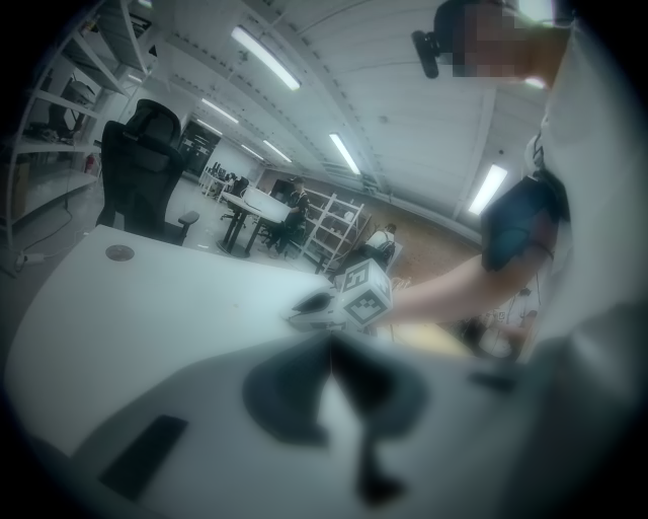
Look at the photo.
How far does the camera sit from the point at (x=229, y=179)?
about 14.2 ft
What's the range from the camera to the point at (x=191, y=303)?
about 0.7 ft
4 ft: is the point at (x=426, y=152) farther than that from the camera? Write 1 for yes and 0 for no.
1
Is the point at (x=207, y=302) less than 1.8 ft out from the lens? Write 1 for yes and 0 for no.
1
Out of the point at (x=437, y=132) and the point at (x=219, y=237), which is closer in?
the point at (x=437, y=132)
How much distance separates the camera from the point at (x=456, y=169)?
about 5.8 ft
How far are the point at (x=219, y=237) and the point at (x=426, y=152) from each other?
about 12.0 ft
